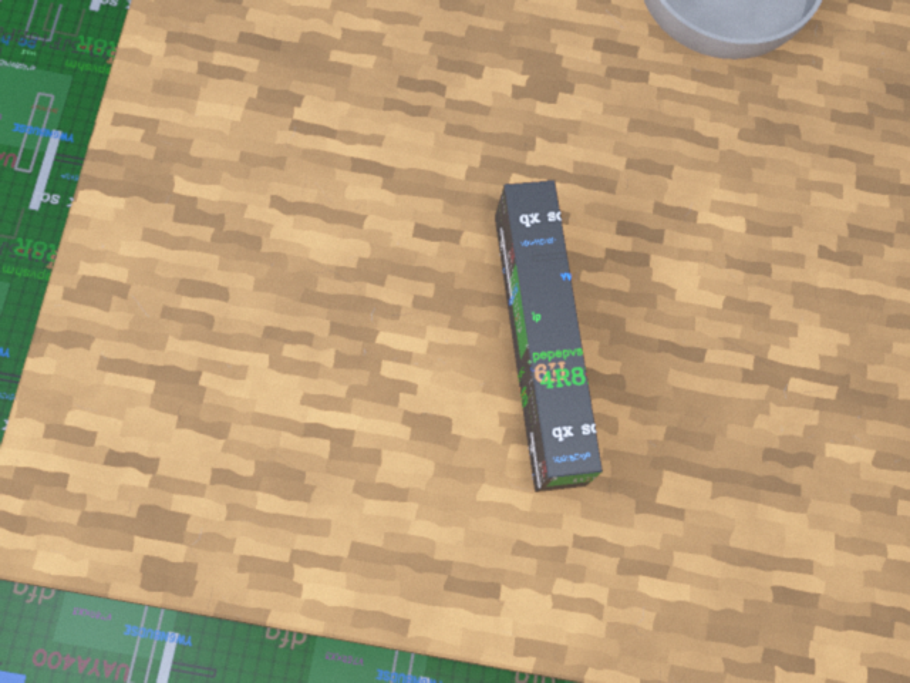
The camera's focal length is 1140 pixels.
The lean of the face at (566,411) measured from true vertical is 90°.
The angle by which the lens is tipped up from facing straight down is 17°.
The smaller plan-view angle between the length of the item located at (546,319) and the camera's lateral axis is 83°.
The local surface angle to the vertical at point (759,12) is 90°.
